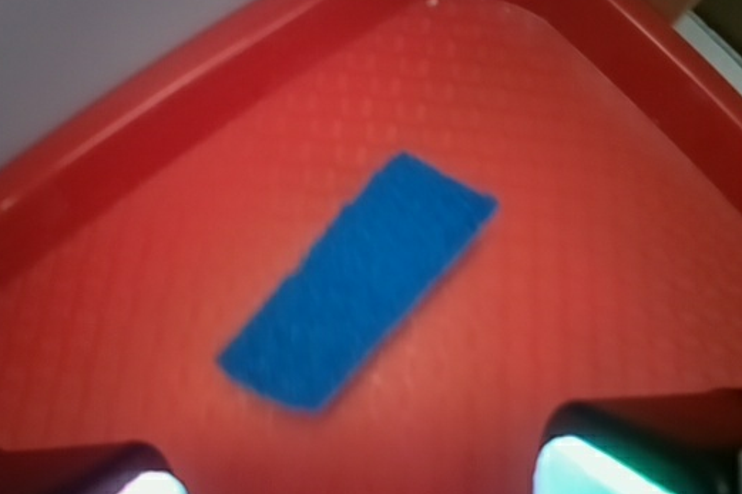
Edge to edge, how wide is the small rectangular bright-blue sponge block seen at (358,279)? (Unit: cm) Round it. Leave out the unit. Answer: 3
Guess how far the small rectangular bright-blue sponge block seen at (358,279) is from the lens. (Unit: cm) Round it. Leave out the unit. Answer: 12
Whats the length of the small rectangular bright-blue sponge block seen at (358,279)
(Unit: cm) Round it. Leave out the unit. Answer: 7
